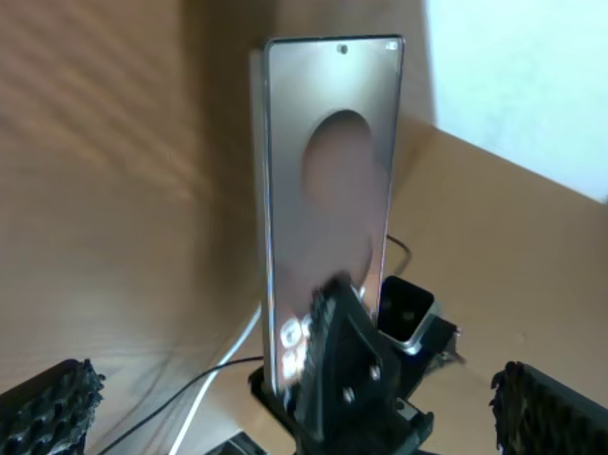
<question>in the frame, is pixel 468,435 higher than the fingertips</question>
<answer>No</answer>
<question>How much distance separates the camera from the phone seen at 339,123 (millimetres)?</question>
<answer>190 millimetres</answer>
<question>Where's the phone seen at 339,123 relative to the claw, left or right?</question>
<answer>Right</answer>
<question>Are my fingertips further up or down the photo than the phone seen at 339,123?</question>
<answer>Down</answer>
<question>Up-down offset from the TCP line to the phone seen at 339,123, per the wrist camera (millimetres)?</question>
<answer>Up 31 millimetres</answer>
